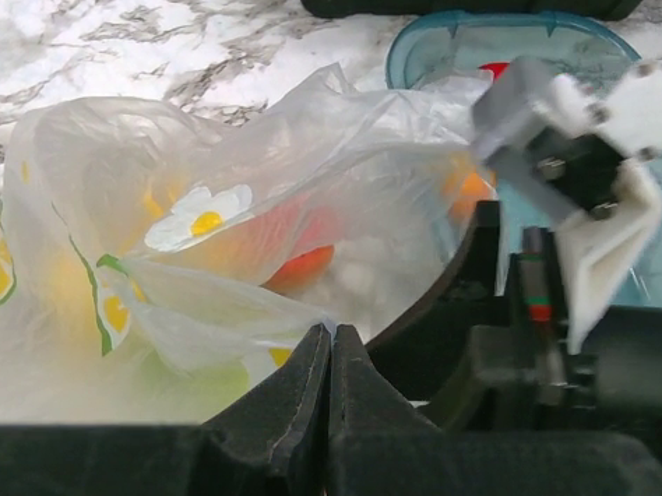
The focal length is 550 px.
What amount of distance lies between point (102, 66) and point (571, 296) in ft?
1.450

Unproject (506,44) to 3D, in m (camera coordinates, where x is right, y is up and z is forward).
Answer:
(0.167, 0.194, 0.520)

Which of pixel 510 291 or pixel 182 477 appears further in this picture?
pixel 510 291

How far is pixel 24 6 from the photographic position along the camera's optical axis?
481 mm

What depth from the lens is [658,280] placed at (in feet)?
1.587

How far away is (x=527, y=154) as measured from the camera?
0.138 metres

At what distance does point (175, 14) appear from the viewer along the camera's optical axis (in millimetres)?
507

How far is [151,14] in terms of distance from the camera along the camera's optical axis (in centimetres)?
50.2

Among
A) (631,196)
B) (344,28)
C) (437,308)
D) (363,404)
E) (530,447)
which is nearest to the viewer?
(530,447)

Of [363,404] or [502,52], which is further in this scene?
[502,52]

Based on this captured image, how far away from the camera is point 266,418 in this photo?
8.3 centimetres

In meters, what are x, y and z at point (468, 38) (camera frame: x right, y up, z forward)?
(0.118, 0.180, 0.470)

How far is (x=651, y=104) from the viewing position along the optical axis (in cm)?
12.0

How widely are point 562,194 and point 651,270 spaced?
1.375 ft

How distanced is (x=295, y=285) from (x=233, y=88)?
0.628 feet

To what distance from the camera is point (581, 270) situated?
0.485ft

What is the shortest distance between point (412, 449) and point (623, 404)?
0.516ft

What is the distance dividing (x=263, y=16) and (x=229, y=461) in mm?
542

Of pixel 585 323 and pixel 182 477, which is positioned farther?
pixel 585 323

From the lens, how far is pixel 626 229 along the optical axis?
139 mm

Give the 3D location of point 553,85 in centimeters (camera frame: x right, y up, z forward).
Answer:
(5.8, 4.2, 14.0)

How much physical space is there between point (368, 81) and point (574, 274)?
403mm

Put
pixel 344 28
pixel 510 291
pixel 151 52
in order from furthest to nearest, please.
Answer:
1. pixel 344 28
2. pixel 151 52
3. pixel 510 291
